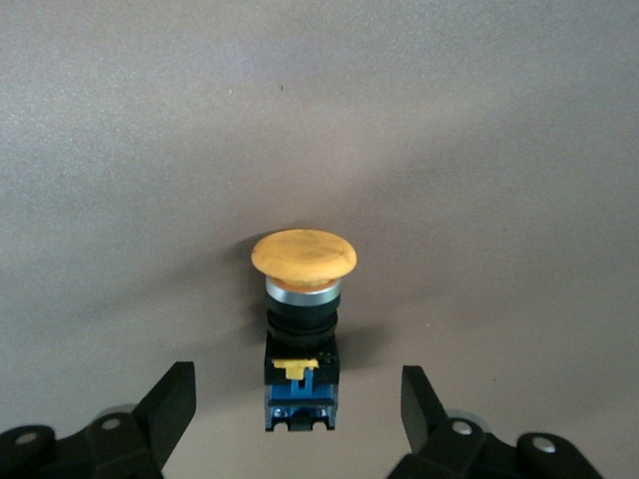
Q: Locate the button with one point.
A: 303,319
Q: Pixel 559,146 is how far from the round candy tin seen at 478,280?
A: round candy tin not visible
